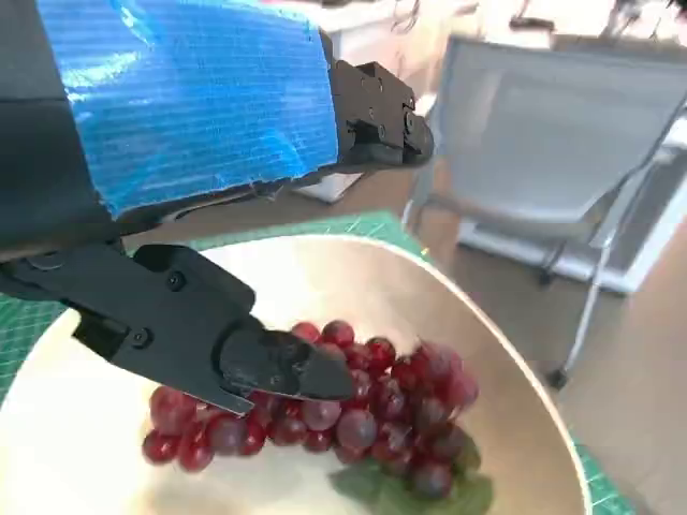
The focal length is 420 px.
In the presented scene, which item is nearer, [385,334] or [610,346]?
[385,334]

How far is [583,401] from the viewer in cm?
109.3

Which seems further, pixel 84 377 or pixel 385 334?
pixel 385 334

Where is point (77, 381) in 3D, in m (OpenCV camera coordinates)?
(-0.131, 0.060, 0.206)

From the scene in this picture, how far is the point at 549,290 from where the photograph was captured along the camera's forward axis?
148.0cm

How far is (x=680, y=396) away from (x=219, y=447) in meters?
1.37

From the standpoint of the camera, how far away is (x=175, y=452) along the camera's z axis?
7.77 inches

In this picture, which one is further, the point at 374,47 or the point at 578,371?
the point at 374,47

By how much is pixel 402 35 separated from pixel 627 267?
1.37 meters

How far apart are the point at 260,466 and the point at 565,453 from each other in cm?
14.4

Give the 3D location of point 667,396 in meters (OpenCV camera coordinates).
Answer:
(0.877, 0.368, 1.124)

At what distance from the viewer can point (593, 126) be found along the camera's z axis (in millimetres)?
910

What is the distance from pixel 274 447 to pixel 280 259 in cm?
11.8

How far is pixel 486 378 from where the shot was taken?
23.0 cm

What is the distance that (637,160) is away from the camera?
90.4cm

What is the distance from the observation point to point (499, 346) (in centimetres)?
22.8

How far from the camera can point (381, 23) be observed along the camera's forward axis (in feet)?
5.78
